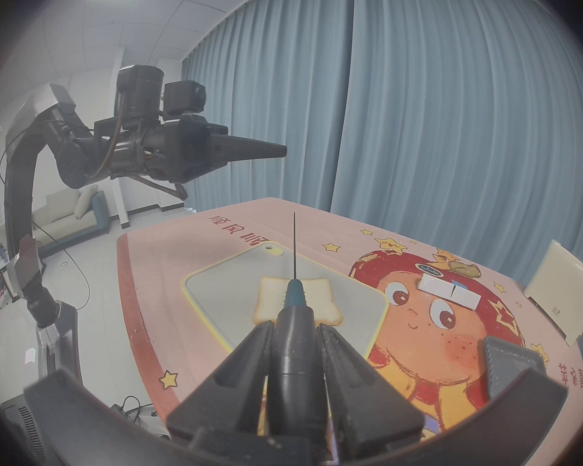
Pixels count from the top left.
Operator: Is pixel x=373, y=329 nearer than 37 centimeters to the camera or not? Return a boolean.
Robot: True
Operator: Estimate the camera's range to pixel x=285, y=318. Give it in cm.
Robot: 7.8
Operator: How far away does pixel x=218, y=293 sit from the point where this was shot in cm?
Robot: 21.1
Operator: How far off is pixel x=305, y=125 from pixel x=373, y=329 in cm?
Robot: 119.5
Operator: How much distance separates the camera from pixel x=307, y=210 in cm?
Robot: 58.9
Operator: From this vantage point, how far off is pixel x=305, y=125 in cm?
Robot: 102.2
